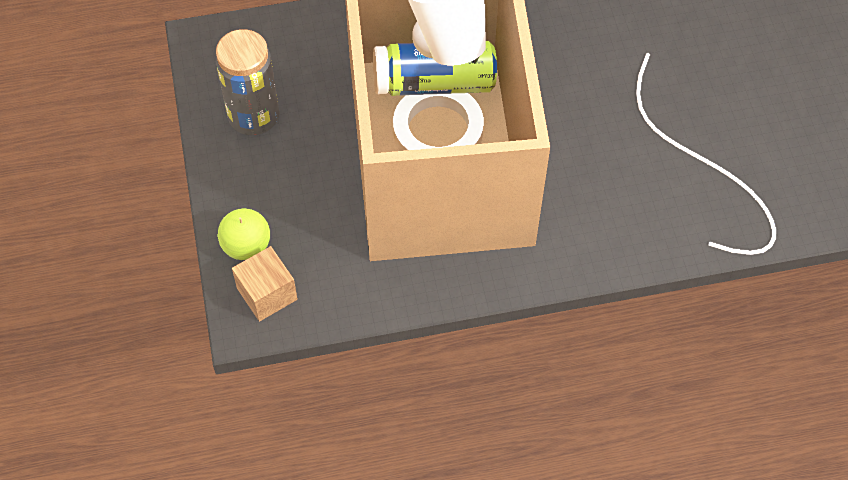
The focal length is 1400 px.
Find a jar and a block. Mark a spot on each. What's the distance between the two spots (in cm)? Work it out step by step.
Jar: at (428, 74), depth: about 170.4 cm
Block: at (265, 283), depth: about 160.0 cm
Gap across the image: about 31.3 cm
Depth gap = 170.4 - 160.0 = 10.4 cm
Total distance = sqrt(gap across the image^2 + depth gap^2) = sqrt(31.3^2 + 10.4^2) = 33.0 cm
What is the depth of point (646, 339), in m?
2.61
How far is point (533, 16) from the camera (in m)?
1.85
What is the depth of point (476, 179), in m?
1.53
